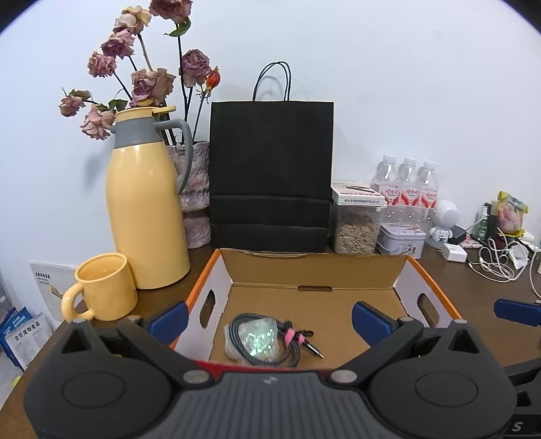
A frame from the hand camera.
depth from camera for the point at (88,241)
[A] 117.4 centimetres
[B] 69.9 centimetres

[B]

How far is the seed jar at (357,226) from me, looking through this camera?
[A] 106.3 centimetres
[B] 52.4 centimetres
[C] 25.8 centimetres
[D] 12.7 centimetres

[B]

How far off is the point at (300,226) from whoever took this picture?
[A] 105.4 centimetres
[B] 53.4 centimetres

[B]

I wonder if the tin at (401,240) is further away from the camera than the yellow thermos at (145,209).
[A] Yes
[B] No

[A]

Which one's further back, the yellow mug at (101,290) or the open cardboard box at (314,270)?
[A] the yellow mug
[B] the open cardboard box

[B]

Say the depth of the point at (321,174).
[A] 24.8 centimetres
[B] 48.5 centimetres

[B]

